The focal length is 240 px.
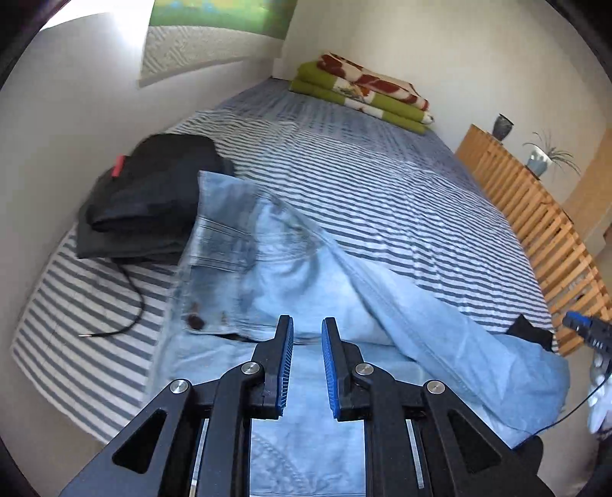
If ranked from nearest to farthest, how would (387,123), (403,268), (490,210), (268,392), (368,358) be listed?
(268,392) < (368,358) < (403,268) < (490,210) < (387,123)

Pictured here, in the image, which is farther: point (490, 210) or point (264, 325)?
point (490, 210)

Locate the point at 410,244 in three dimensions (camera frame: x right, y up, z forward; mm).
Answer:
(213, 28, 447)

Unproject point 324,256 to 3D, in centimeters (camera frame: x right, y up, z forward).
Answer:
(2.5, 0.2, 32.5)

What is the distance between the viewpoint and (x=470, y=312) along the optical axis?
37.3cm

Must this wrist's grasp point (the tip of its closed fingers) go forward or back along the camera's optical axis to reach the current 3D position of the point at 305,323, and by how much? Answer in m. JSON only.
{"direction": "forward", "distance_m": 0.157}

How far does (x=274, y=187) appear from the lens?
47.2 cm

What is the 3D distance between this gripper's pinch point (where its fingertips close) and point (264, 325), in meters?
0.16

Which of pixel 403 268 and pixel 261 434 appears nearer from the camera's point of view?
pixel 261 434

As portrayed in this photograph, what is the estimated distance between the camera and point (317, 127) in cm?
74.8

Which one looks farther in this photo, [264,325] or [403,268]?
[403,268]

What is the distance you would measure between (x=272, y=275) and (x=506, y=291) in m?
0.57

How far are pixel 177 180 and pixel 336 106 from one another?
3.372ft

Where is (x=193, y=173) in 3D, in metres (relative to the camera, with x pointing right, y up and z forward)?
(-0.168, 0.127, 0.308)

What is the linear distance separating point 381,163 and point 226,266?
58.4 centimetres

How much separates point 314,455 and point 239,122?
2.761ft

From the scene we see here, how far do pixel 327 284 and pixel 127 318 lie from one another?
0.933 feet

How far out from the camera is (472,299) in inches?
15.54

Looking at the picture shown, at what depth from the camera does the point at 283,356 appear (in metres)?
0.09

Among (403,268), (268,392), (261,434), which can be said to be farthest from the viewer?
(403,268)

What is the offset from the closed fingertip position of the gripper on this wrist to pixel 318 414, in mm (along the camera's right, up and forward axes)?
(14, -138, 90)

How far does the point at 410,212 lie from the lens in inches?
20.59

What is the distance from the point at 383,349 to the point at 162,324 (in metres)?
0.29

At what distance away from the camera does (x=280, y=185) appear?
480 mm

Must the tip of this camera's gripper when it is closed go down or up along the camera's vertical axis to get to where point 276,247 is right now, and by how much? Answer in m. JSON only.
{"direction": "up", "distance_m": 0.049}

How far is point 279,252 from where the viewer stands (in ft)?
1.06

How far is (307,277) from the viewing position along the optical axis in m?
0.32
